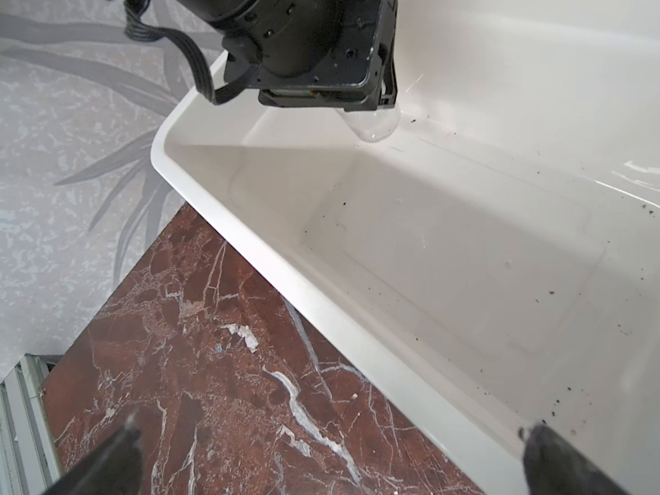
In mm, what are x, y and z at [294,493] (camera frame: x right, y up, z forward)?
(-28, -182, 313)

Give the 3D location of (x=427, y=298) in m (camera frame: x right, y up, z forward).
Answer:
(0.082, -0.040, 0.324)

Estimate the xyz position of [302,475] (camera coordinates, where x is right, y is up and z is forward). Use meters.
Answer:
(-0.022, -0.171, 0.316)

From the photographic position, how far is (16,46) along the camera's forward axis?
0.39 meters

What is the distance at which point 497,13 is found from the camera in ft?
0.85

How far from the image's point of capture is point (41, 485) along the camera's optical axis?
0.43m

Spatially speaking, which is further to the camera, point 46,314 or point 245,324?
point 46,314

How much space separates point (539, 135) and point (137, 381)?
18.37 inches

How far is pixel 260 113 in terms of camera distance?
0.33 meters

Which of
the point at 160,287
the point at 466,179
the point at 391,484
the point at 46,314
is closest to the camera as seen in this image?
the point at 391,484

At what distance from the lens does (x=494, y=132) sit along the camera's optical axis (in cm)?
35.2

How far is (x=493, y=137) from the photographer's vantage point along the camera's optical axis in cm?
35.4

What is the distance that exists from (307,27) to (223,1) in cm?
4.7

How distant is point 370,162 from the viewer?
40.9 cm

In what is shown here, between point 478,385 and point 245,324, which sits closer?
point 478,385

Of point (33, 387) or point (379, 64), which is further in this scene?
point (33, 387)

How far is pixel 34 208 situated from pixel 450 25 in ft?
1.66

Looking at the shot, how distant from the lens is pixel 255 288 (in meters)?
0.41

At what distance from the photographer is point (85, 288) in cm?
55.0

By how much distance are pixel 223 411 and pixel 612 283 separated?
0.34m

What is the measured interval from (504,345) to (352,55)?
219mm

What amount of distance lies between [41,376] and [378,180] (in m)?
0.52

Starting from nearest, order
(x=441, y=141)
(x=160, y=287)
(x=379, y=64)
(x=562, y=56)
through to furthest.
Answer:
(x=379, y=64) → (x=562, y=56) → (x=441, y=141) → (x=160, y=287)
